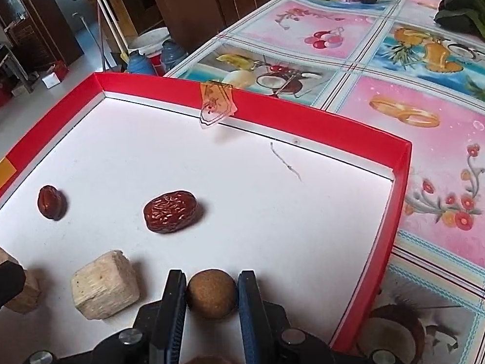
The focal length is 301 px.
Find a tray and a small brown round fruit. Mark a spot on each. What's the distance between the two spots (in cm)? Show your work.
Tray: pixel (348, 324), depth: about 9.9 cm
Small brown round fruit: pixel (212, 295), depth: about 10.8 cm
Offset across the image: about 5.3 cm
Depth offset = 10.8 - 9.9 = 0.9 cm
Total distance = sqrt(offset across the image^2 + depth offset^2) = sqrt(5.3^2 + 0.9^2) = 5.4 cm
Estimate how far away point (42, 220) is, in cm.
18.7
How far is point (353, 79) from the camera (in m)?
0.208
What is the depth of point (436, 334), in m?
0.093
